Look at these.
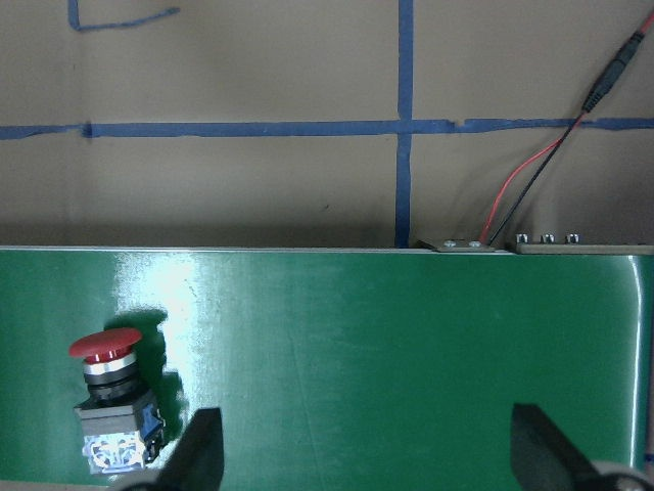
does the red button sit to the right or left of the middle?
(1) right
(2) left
2

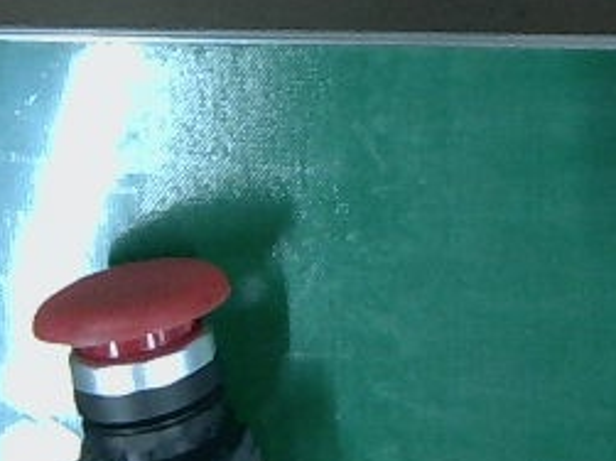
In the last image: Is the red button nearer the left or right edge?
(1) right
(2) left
2

